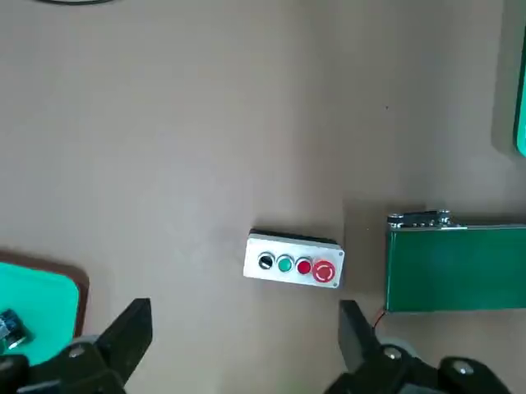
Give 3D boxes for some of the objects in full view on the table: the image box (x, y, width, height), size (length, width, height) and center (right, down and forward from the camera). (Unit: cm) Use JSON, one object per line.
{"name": "silver button control box", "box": [243, 230, 101, 59], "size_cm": [17.1, 7.8, 8.7], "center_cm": [5.4, 10.6, 57.6]}

